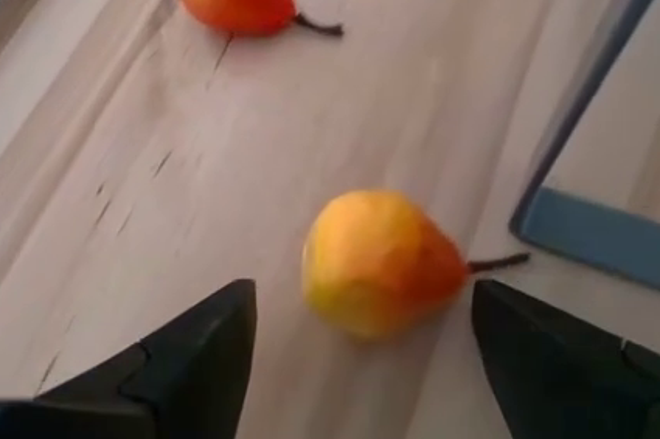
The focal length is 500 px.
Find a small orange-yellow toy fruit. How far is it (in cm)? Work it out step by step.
Pixel: (385, 269)
Edges: (372, 339), (430, 220)
Size in the image = sqrt((430 - 372)^2 + (339 - 220)^2) = 132 px
Physical size ≈ 2.8 cm
Depth = focal length * physical size / size in the image = 500 * 2.8 / 132 = 10.6 cm
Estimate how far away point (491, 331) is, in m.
0.097
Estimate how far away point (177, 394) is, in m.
0.065
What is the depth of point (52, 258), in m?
0.134
